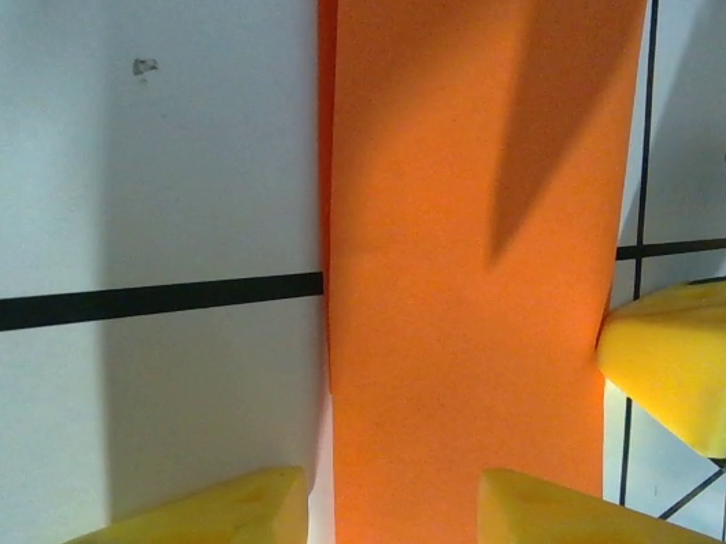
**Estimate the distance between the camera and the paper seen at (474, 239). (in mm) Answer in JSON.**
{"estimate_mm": 113}

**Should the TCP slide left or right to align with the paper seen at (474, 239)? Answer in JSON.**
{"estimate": "right"}

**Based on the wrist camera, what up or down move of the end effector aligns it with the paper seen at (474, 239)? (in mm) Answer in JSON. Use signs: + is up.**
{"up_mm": 33}

